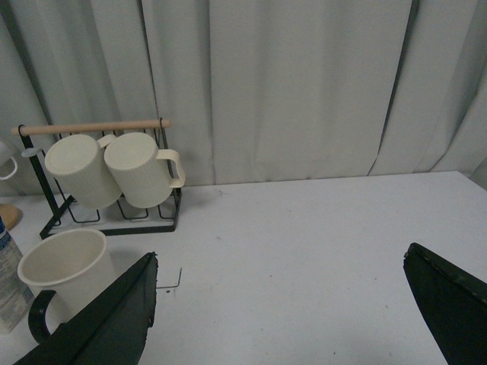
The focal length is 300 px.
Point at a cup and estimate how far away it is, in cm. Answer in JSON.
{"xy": [138, 165], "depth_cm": 41.9}
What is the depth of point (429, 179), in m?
0.65
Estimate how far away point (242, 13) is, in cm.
44.2
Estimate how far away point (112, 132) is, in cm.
51.4
